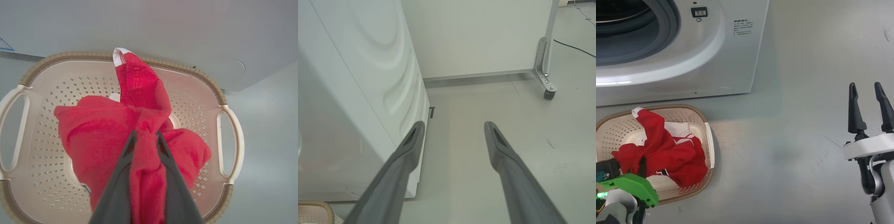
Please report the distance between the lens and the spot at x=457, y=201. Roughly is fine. 419 mm
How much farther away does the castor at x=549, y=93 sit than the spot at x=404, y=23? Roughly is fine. 187 mm
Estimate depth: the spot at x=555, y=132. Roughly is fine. 547 mm
